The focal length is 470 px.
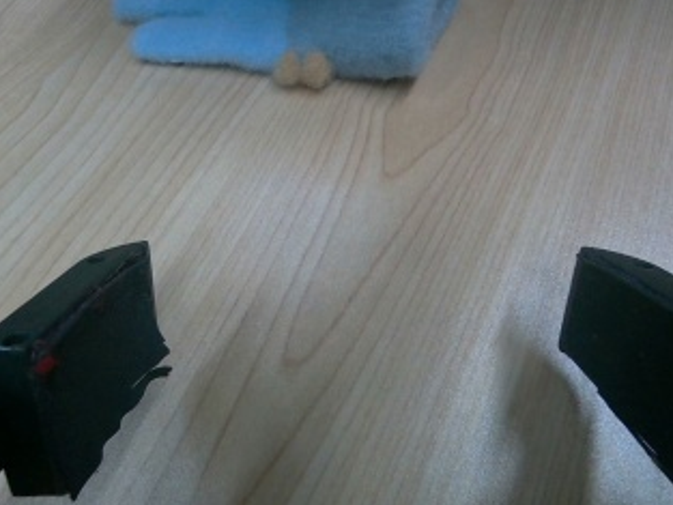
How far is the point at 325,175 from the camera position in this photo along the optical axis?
0.438 feet

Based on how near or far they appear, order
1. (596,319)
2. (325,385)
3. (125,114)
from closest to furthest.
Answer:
(596,319) → (325,385) → (125,114)

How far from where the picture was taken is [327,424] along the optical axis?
100 millimetres

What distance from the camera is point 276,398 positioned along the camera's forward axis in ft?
0.34

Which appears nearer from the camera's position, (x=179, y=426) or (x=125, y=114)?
(x=179, y=426)

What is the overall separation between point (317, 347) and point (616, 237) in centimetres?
7.9

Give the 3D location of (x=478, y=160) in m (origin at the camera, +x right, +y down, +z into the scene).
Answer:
(0.040, -0.026, 0.133)

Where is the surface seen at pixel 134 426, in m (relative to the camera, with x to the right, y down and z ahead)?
(-0.045, 0.039, 0.102)

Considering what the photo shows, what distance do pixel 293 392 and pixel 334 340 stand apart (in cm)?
1.5

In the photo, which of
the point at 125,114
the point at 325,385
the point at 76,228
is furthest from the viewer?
the point at 125,114

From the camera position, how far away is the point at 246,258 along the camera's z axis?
122 mm

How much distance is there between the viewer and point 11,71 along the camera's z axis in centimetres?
16.8

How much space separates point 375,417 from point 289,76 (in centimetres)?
10.8

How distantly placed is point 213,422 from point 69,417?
4.3 cm

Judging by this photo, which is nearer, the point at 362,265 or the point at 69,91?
the point at 362,265

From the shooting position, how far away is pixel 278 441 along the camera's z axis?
9.9cm

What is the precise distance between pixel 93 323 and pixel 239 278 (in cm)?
5.2

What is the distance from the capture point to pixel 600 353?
0.08 metres

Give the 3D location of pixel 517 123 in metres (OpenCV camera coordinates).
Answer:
(0.053, -0.038, 0.138)

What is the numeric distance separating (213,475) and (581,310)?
0.263 feet

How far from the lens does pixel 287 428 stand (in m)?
0.10

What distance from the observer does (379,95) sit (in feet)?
0.48
